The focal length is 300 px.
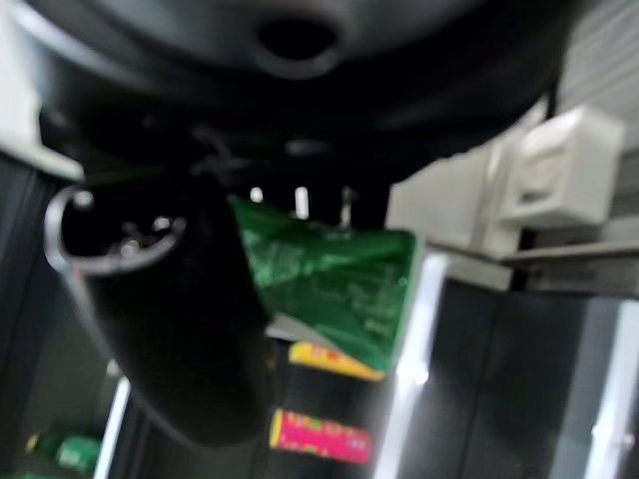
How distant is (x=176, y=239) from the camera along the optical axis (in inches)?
2.27

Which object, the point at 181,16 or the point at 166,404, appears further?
the point at 166,404

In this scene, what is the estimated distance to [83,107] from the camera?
0.150ft

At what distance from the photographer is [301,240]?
0.094 meters

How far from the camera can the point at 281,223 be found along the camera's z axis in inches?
3.83

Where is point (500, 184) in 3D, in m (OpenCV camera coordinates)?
(0.575, -0.203, 0.967)

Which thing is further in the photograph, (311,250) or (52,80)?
(311,250)

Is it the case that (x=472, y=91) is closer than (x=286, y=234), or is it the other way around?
(x=472, y=91)

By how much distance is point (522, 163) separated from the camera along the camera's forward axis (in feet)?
3.147

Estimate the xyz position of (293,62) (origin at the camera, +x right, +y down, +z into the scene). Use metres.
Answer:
(-0.004, -0.026, 0.044)

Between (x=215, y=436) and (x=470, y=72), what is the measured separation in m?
0.103

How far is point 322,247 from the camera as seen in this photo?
9.1 cm

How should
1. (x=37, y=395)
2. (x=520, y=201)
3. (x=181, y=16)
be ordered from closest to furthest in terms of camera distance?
(x=181, y=16) < (x=37, y=395) < (x=520, y=201)

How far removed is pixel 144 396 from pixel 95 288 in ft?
0.113

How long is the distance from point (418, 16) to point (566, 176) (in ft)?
3.385

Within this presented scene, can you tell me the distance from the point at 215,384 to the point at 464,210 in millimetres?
1007

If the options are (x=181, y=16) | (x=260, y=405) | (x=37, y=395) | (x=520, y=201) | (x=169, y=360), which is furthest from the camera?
(x=520, y=201)

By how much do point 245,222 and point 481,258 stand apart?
971mm

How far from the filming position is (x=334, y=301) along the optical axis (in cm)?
8.6

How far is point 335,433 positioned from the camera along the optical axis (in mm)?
600

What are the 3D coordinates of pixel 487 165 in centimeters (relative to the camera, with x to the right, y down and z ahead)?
(53.7, -26.5, 97.2)

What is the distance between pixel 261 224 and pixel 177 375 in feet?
0.159

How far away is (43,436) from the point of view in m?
0.628
